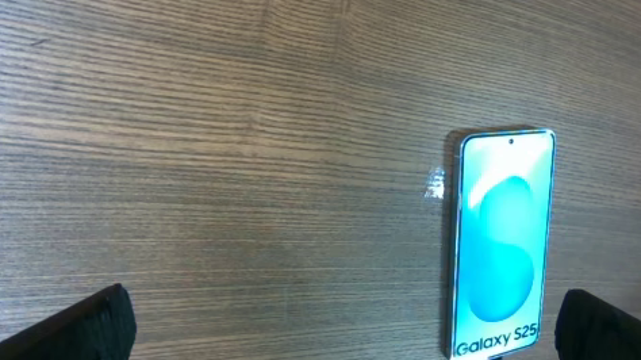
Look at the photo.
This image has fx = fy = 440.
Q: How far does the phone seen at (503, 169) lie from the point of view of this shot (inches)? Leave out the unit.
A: 10.1
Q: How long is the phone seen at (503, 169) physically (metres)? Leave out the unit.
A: 0.145
